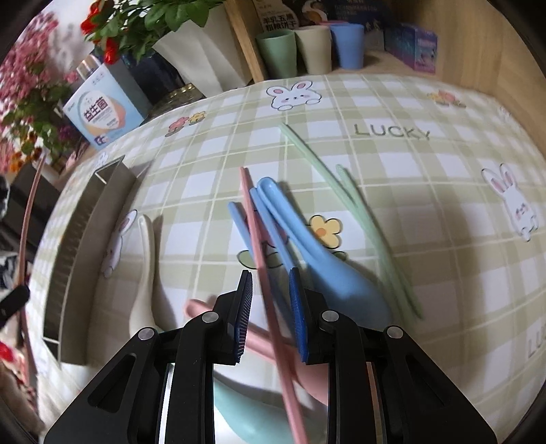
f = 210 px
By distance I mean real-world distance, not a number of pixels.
<question>I want to know how far the spot at pixel (221, 400) is from the spot at pixel (232, 144). Round it.</question>
<answer>around 0.24 m</answer>
<question>I want to know how far the spot at pixel (228, 207) is from the spot at pixel (235, 61). Round it.</question>
<answer>around 0.32 m</answer>
<question>I want to know how far the spot at pixel (247, 235) is from the spot at pixel (255, 351). Round it.</question>
<answer>around 0.08 m</answer>
<question>How much more depth does the spot at pixel (247, 235) have than the spot at pixel (255, 351)? Round it.</question>
<answer>around 0.04 m</answer>
